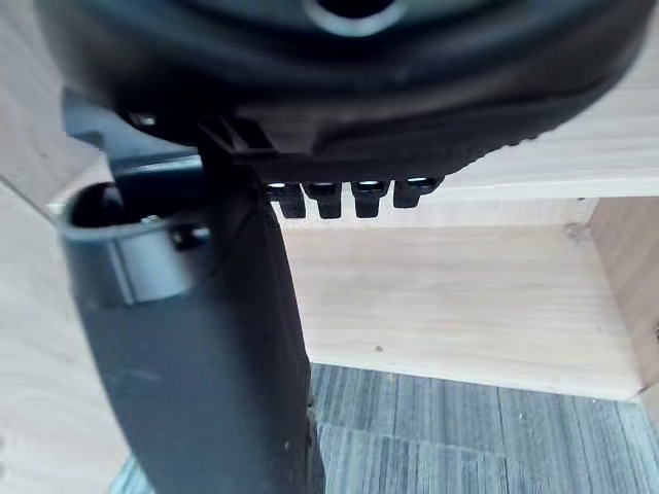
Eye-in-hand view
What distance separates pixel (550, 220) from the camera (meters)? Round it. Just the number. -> 0.61
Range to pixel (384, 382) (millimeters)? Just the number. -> 605
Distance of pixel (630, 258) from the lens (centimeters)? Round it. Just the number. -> 45
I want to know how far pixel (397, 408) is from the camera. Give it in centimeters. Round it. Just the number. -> 58
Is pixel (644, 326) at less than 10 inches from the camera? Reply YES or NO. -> NO
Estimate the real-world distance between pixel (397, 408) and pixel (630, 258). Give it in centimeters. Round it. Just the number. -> 44
